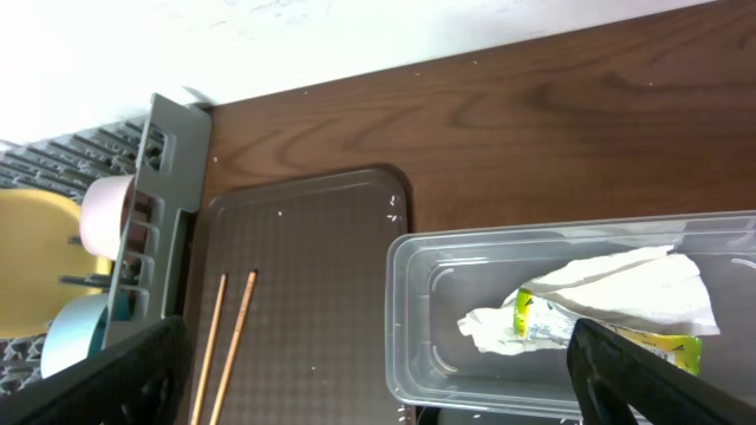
By how much should the gripper move forward to bring its tips level with the chopstick at <253, 273>?
~33.4 centimetres

I need to line up with the chopstick at <253, 273>. How far sideways?
15.5 centimetres to the left

